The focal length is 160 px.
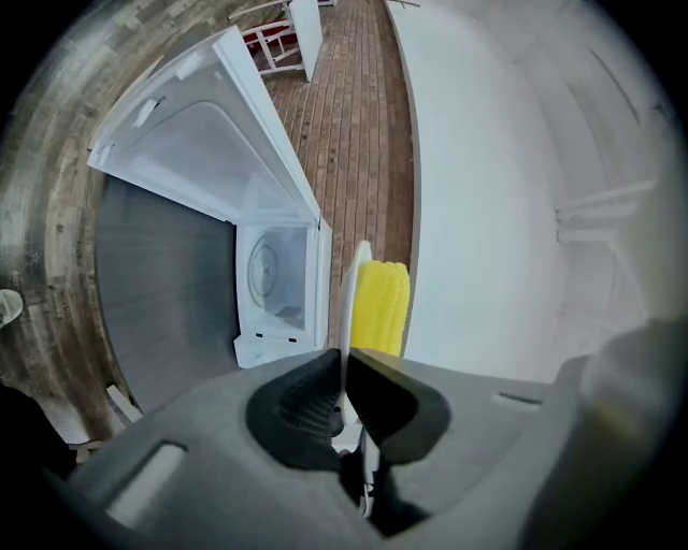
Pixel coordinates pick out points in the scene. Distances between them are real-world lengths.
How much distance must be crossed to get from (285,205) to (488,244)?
1.012m

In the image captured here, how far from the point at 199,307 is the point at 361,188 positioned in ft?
2.841

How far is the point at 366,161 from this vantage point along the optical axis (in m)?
0.800

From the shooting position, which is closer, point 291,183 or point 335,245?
point 291,183

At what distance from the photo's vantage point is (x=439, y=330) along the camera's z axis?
784 mm

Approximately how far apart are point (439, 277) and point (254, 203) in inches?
32.22

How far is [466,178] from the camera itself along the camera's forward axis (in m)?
0.676

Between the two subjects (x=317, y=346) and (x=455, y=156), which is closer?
(x=317, y=346)

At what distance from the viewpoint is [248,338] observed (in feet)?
1.345

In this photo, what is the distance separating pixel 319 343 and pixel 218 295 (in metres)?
0.314

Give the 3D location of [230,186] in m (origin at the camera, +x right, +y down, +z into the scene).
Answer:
(-0.169, -0.129, 0.196)

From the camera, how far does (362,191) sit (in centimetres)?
82.3

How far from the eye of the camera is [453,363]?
31.99 inches

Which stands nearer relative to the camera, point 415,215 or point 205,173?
point 205,173

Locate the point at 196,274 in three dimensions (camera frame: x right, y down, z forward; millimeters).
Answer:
(-325, 4, 284)

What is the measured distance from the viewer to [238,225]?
1.252ft

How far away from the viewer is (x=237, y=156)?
132mm

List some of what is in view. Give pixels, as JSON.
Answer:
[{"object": "corn", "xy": [382, 306]}]
